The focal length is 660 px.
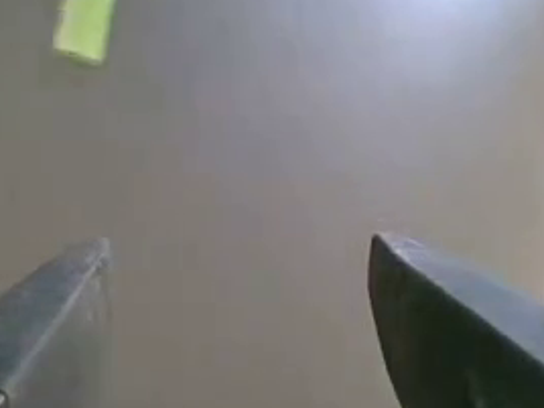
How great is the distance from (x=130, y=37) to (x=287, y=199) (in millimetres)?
76

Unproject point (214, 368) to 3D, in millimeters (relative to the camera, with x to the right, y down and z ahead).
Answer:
(-16, 43, 175)

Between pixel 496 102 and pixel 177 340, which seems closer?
pixel 177 340

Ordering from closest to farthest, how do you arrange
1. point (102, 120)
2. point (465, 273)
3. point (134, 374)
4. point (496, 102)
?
point (465, 273) < point (134, 374) < point (102, 120) < point (496, 102)

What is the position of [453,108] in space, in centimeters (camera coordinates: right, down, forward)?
(6.0, -3.2, 22.7)

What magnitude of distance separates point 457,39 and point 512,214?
68 millimetres

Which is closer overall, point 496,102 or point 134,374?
point 134,374

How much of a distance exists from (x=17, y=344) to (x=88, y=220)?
120mm

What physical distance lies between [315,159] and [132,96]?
61mm

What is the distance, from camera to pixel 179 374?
0.567 ft

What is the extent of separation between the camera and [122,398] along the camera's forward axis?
0.17m

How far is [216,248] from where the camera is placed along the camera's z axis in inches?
7.44

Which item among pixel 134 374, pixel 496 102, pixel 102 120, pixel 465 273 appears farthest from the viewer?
pixel 496 102

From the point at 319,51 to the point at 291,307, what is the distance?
90 mm

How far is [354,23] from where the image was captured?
23.4 cm

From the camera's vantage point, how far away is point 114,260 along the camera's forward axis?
18.1 cm

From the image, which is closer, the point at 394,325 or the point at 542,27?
the point at 394,325

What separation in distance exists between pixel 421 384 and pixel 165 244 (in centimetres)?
10.6

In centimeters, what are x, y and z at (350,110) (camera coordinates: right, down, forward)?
(2.5, -3.1, 21.8)

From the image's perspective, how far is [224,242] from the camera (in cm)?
19.0

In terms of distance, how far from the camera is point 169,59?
0.21m

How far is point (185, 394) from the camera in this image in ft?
0.56

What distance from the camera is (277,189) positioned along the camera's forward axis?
201mm
